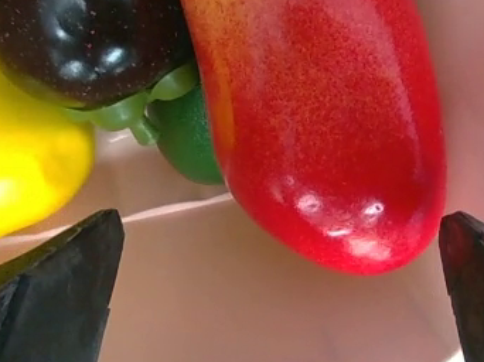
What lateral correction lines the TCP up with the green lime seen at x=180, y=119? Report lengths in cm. 3.6 centimeters to the left
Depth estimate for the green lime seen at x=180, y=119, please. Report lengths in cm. 19.6 centimeters
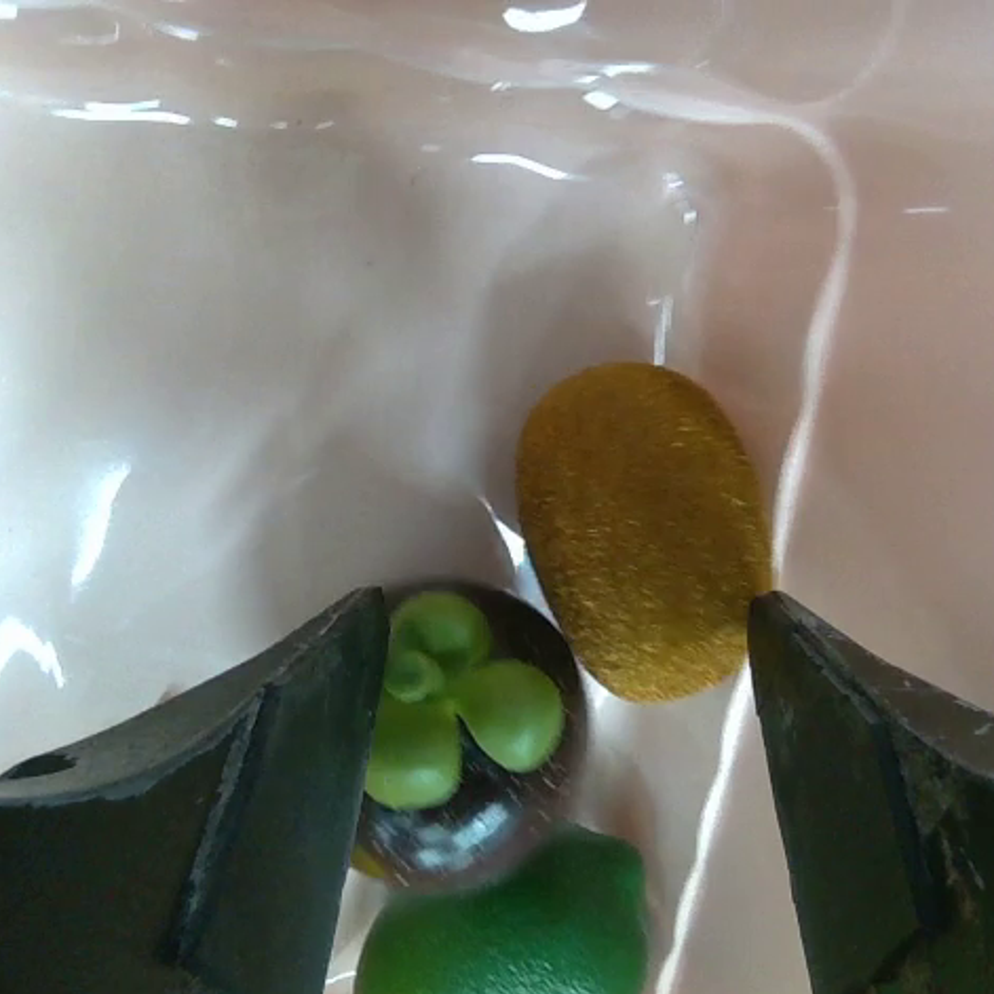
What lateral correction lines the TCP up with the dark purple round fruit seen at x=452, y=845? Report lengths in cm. 2.1 centimeters to the left
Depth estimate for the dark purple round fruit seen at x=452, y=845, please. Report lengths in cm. 15.2 centimeters
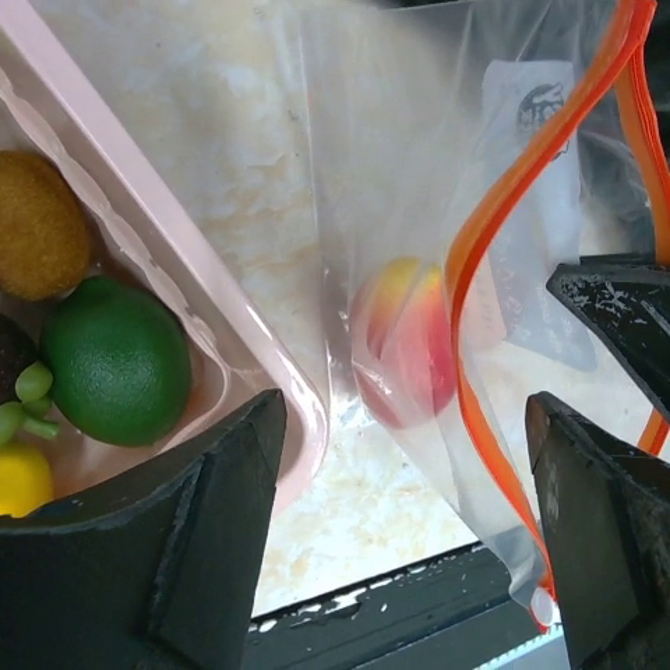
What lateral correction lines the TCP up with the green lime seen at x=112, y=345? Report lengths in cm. 14.0 centimeters to the left
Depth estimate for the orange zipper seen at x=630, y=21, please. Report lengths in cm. 12.4 centimeters
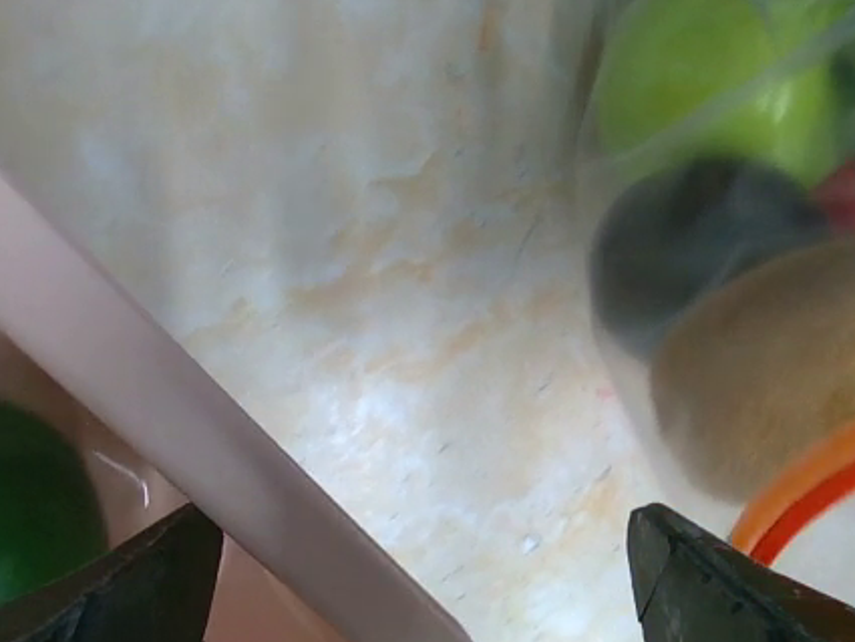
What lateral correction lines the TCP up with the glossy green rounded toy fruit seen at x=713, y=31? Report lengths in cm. 8.2 centimeters to the right
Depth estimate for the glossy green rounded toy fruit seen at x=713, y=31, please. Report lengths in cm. 22.4 centimeters
